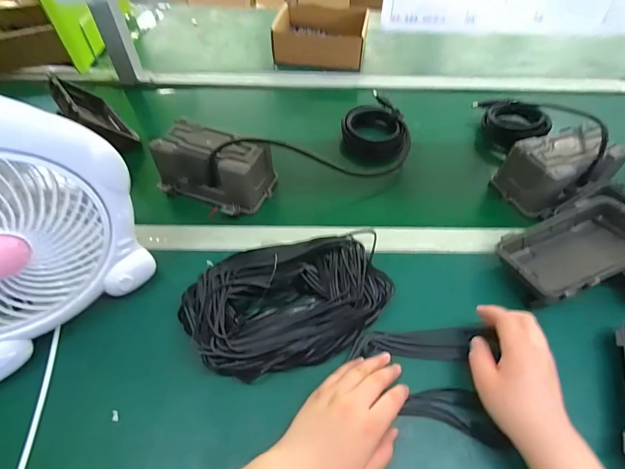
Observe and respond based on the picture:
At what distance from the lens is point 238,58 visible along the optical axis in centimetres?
83.4

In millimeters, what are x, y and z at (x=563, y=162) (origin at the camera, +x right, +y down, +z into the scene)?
(355, -102, 481)

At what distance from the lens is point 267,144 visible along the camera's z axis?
52.4 cm

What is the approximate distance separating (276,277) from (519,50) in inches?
31.60

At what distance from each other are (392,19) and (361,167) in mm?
377

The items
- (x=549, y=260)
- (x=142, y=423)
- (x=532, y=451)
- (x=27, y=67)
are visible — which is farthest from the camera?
(x=27, y=67)

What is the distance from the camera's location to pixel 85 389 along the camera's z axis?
1.227 feet

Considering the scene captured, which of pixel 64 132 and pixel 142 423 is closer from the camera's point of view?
pixel 64 132

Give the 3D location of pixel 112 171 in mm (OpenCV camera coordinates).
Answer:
(-204, -64, 358)

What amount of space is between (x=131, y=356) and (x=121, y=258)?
11.1 cm

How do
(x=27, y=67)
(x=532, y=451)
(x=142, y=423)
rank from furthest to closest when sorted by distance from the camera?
1. (x=27, y=67)
2. (x=142, y=423)
3. (x=532, y=451)

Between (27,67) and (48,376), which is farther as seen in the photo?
(27,67)

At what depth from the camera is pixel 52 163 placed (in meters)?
0.316

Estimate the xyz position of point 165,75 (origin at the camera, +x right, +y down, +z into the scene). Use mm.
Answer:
(-323, -350, 769)

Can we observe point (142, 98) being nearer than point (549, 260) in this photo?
No

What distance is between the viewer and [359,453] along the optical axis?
0.971ft

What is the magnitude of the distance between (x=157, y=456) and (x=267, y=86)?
29.23 inches

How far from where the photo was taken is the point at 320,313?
388 mm

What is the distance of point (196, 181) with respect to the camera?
531mm

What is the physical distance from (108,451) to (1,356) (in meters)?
0.147

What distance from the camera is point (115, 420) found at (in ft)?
1.175

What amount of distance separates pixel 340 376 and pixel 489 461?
160mm

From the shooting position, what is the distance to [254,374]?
37.4 cm
